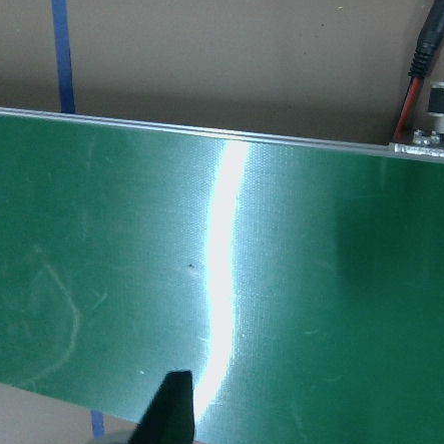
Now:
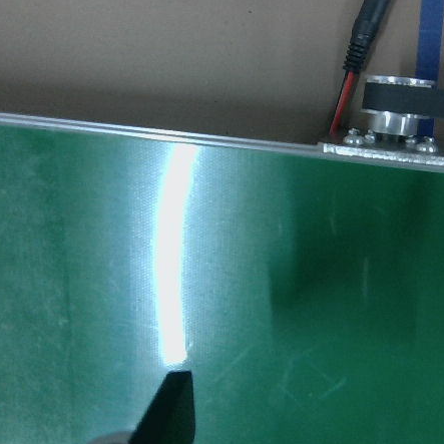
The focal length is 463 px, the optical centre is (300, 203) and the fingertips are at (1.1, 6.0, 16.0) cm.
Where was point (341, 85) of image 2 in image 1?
[406, 90]
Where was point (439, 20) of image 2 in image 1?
out of view
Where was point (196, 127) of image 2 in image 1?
[268, 129]
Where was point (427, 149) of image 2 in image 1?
out of view
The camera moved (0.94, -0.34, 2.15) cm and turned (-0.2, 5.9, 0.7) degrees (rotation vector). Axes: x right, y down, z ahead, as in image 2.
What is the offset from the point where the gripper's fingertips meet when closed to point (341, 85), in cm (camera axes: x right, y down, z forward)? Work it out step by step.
In image 1: (406, 90)
Lens distortion: small
Corrected for the turn = (406, 90) rotated by (0.2, -5.9, -0.7) degrees = (356, 89)
Disparity in x = 356 - 341 = 15 px
Pixels from centre = 356 - 300 = 56 px
Depth = (focal length · move right - pixels from centre · move ahead) / disparity = (463 · 0.94 - 56 · 2.15) / 15 = (435.22 - 120.4) / 15 = 314.82 / 15 = 21.0 cm
Right of the camera = (x - centre x) · depth / focal length = (341 - 300) · 21.0 / 463 = 1.9 cm
Down from the camera = (y - centre y) · depth / focal length = (85 - 203) · 21.0 / 463 = -5.4 cm
From the fingertips = (right, down, depth) - fingertips = (1.9, -5.4, 21.0) - (1.1, 6.0, 16.0) = (0.8, -11.4, 5.0) cm
Is that point where the fingertips would close? no
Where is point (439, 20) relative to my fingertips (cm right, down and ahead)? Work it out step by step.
In image 1: out of view, so can't triangulate
Depth ≈ 20.2 cm
Right of the camera = (x - centre x) · depth / focal length = (439 - 300) · 20.2 / 463 = 6.1 cm
Down from the camera = (y - centre y) · depth / focal length = (20 - 203) · 20.2 / 463 = -8.0 cm
From the fingertips = (right, down, depth) - fingertips = (6.1, -8.0, 20.2) - (1.1, 6.0, 16.0) = (5.0, -14.0, 4.2) cm
Is that point where the fingertips would close? no
